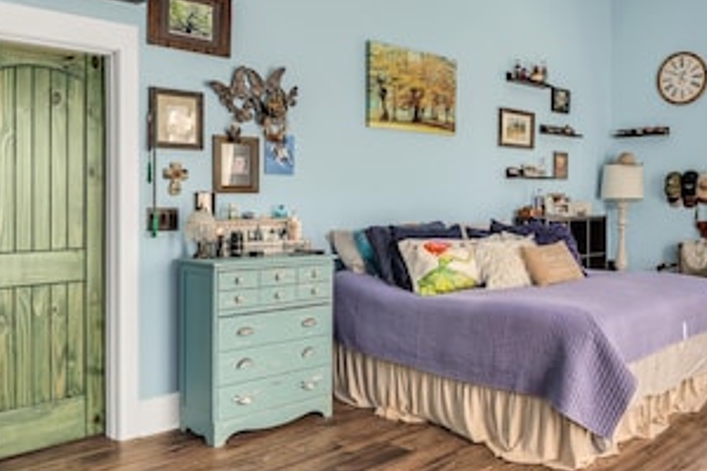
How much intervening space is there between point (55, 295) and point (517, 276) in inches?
96.5

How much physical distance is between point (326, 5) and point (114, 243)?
6.28ft

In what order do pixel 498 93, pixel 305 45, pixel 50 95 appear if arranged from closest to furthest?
pixel 50 95 < pixel 305 45 < pixel 498 93

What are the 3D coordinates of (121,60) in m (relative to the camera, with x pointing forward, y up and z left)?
(3.65, 0.88, 1.11)

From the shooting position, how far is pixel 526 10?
5.69 meters

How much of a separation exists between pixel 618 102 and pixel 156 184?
472cm

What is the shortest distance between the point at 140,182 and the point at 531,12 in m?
3.67

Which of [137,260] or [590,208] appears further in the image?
[590,208]

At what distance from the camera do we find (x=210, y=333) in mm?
3614

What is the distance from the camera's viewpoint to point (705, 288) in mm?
3842

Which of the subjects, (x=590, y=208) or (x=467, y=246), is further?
(x=590, y=208)

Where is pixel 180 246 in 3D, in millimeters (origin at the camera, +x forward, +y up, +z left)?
(3910, -44, 876)

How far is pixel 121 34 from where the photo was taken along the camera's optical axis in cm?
364

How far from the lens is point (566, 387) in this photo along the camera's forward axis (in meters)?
2.95

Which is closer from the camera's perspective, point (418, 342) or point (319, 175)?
point (418, 342)

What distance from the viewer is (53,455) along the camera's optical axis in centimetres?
364

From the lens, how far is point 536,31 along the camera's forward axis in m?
5.78

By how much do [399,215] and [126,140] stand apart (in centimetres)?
190

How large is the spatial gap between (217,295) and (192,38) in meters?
1.39

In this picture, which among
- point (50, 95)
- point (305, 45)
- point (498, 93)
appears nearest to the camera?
point (50, 95)

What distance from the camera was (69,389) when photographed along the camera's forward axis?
3.80 meters

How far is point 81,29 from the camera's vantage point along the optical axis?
353 cm

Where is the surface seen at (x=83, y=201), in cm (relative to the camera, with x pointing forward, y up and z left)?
(378, 19, 130)
